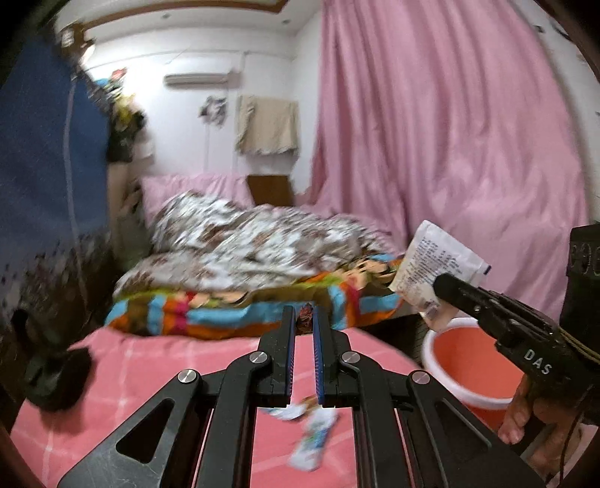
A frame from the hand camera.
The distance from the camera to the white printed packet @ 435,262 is 155 mm.
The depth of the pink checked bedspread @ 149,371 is 240 mm.
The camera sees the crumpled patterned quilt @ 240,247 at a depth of 1086 mm.
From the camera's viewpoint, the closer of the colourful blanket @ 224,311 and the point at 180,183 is the colourful blanket @ 224,311.
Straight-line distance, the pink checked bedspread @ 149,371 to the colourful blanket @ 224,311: 388 mm.
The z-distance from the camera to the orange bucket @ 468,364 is 406 mm.
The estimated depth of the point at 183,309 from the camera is 601 mm.
